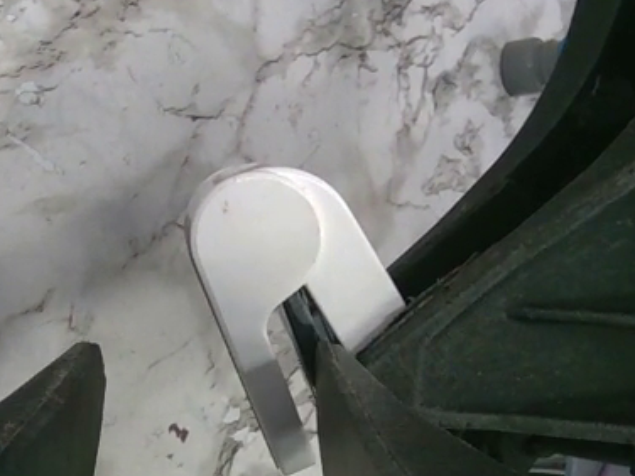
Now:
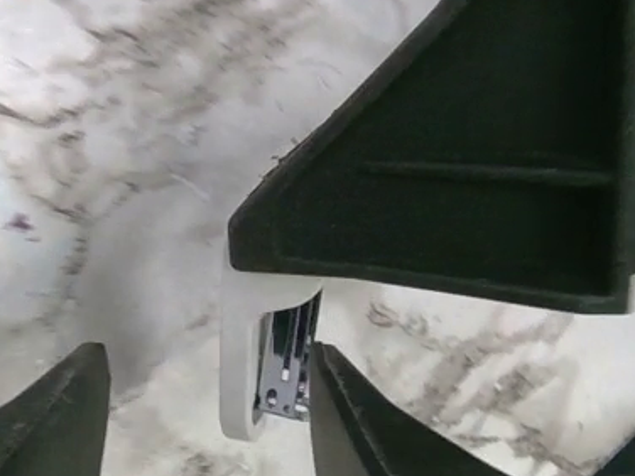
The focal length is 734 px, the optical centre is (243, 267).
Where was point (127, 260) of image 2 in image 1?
out of view
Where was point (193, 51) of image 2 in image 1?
[41, 0]
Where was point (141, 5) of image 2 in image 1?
out of view
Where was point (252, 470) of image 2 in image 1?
hidden
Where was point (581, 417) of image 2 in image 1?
hidden
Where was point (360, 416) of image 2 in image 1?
on the gripper
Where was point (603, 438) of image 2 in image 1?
hidden
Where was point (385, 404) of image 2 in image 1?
on the gripper
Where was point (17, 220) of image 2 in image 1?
out of view
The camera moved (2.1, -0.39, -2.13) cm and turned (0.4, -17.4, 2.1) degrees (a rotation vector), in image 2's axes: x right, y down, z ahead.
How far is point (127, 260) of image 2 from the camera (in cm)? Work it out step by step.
Match in image 1: out of view, so can't triangulate
Depth by eye ≈ 23.1 cm
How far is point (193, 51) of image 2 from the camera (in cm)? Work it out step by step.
Match in image 1: (41, 0)
Lens distortion: small
With the camera's turn undone = (41, 0) rotated by (-0.4, 17.4, -2.1) degrees = (260, 19)
Shift in x = 260 - 193 = 67 px
Pixels from centre = 260 - 243 = 17 px
Depth = (focal length * move right - pixels from centre * move ahead) / shift = (734 * 2.1 - 17 * (-2.13)) / 67 = (1541.4 - (-36.21)) / 67 = 1577.61 / 67 = 23.5 cm
